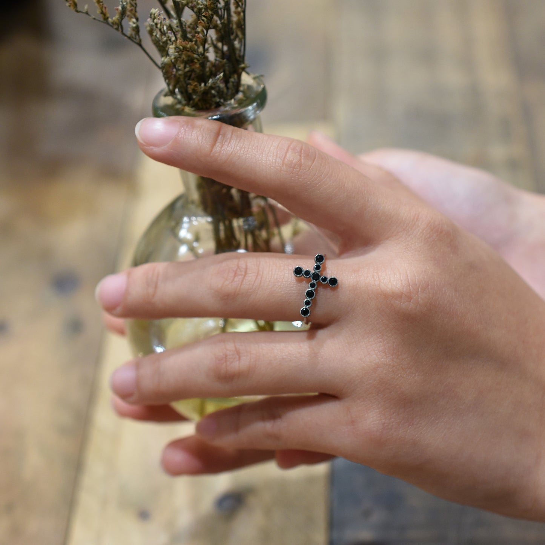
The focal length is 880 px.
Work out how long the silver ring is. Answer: It comes to about 1.9 cm.
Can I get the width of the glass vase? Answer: Probably around 5.5 cm.
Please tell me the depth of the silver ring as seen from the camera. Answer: The silver ring sits about 23.1 cm away.
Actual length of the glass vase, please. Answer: I'd put the glass vase at 10.6 cm.
